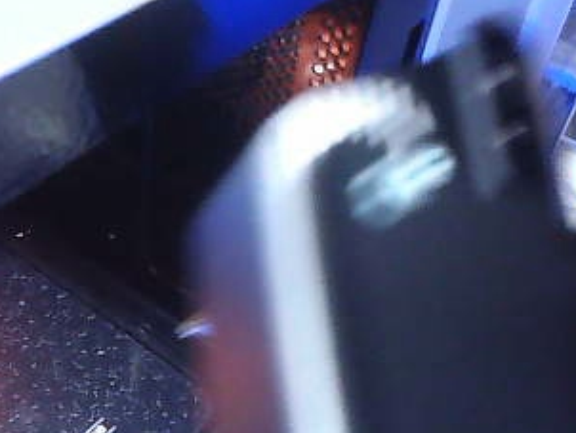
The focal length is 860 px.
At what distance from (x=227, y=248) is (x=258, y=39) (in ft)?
0.341

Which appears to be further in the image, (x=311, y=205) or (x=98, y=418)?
(x=98, y=418)

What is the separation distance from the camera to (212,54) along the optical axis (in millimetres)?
170

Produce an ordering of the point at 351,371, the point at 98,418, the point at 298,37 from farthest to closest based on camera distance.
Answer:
the point at 98,418 → the point at 298,37 → the point at 351,371

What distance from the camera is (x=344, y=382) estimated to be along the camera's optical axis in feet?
0.263

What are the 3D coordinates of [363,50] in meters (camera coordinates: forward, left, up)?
(0.248, -0.020, 0.046)

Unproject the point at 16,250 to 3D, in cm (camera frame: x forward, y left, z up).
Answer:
(38.3, 12.3, -1.5)

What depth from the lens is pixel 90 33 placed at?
0.428 ft

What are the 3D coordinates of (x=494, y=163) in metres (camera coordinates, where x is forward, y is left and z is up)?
(0.102, -0.023, 0.006)

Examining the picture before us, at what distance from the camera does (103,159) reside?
33.8 cm

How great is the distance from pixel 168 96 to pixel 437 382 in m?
0.095

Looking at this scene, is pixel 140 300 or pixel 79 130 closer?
pixel 79 130

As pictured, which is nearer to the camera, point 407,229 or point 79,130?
point 407,229

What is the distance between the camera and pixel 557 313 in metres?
0.097

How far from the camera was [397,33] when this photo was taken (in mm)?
258

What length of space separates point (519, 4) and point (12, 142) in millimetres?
176

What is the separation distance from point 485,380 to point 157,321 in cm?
28.8

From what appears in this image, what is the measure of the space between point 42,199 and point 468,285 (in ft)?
1.039

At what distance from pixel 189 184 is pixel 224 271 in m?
0.227

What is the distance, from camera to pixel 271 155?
3.38 inches

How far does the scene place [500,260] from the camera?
0.315 feet

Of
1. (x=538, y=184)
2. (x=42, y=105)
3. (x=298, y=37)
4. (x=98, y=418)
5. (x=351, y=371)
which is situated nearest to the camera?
(x=351, y=371)

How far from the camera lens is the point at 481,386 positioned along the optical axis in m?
0.088
